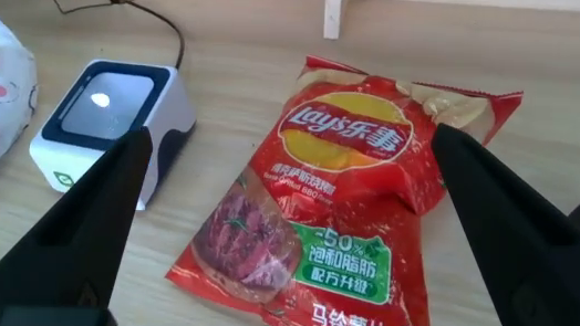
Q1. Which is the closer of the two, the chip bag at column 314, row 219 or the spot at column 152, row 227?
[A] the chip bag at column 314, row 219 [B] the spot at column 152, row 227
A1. A

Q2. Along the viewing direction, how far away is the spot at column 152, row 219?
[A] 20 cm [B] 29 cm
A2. B

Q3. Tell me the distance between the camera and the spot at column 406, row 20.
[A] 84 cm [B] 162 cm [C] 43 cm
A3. C

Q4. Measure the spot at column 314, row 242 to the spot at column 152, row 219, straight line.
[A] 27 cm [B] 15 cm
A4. B

